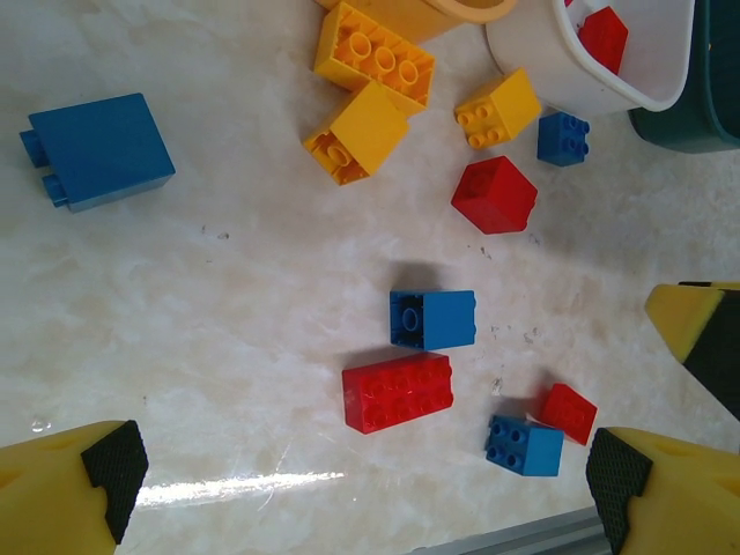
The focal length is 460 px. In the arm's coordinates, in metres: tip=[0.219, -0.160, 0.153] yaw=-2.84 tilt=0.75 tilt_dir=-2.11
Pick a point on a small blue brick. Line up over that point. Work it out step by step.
Small blue brick: pixel (527, 448)
Where the gripper would land: (191, 358)
Error right in the image ≈ 0.202 m
Error up in the image ≈ -0.069 m
Image right, in the arm's axes = (cos(yaw), sin(yaw)) = (cos(-2.84), sin(-2.84)) = (-0.955, -0.297)
Image up, in the arm's axes = (-sin(yaw), cos(yaw)) = (0.297, -0.955)
Move = error right × image right + error up × image up = 0.202 × (-0.955, -0.297) + (-0.069) × (0.297, -0.955) = (-0.213, 0.006) m
New position = tip + move = (0.219, -0.160) + (-0.213, 0.006) = (0.006, -0.154) m
Distance to move = √((-0.213)² + 0.006²) = 0.213 m
Already lined up (within 0.02 m)? 0.213 ≥ 0.02, so no
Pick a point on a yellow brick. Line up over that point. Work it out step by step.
Yellow brick: pixel (361, 52)
Where the gripper would land: (191, 358)
Error right in the image ≈ 0.077 m
Error up in the image ≈ 0.157 m
Image right, in the arm's axes = (cos(yaw), sin(yaw)) = (cos(-2.84), sin(-2.84)) = (-0.955, -0.297)
Image up, in the arm's axes = (-sin(yaw), cos(yaw)) = (0.297, -0.955)
Move = error right × image right + error up × image up = 0.077 × (-0.955, -0.297) + 0.157 × (0.297, -0.955) = (-0.027, -0.173) m
New position = tip + move = (0.219, -0.160) + (-0.027, -0.173) = (0.192, -0.333) m
Distance to move = √((-0.027)² + (-0.173)²) = 0.175 m
Already lined up (within 0.02 m)? 0.175 ≥ 0.02, so no
